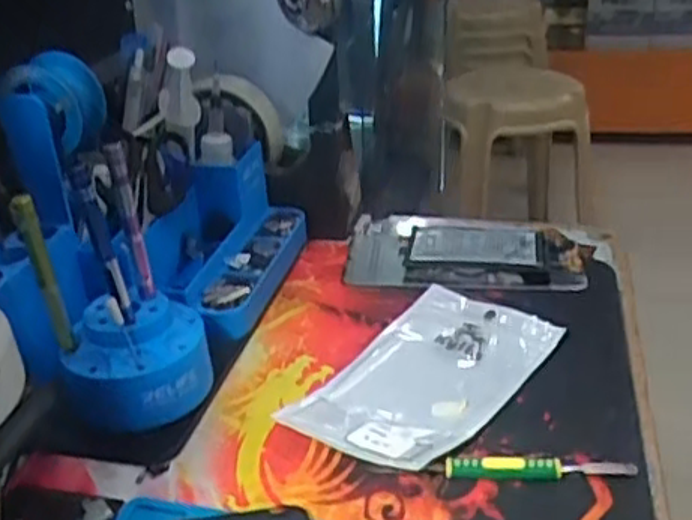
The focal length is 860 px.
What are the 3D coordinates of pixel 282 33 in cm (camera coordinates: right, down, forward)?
(-4.7, -16.8, 63.9)

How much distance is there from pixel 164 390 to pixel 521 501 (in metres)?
0.18

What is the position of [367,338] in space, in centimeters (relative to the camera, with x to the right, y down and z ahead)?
(1.2, 4.7, 51.1)

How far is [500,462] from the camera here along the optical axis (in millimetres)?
401

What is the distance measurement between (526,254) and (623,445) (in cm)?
17.1

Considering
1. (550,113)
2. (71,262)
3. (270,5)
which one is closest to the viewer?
(71,262)

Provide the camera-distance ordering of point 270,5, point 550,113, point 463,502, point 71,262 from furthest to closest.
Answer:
point 550,113 → point 270,5 → point 71,262 → point 463,502

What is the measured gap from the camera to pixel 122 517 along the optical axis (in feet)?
1.26

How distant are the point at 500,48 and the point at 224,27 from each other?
181.2cm

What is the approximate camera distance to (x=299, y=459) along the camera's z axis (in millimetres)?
416

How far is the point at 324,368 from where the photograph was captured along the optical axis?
482 mm

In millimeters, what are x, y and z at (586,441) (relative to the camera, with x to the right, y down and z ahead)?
(117, 88, 424)

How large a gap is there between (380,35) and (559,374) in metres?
1.41

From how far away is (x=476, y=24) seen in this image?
2.15 meters

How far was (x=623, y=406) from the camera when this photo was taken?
455 millimetres

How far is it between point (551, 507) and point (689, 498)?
1160mm

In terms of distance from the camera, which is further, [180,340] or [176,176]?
[176,176]

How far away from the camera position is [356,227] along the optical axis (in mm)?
634

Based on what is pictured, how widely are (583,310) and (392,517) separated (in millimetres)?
208

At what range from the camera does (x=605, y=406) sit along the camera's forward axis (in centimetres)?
45.1

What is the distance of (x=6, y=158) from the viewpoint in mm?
472

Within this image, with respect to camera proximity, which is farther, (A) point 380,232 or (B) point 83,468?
(A) point 380,232
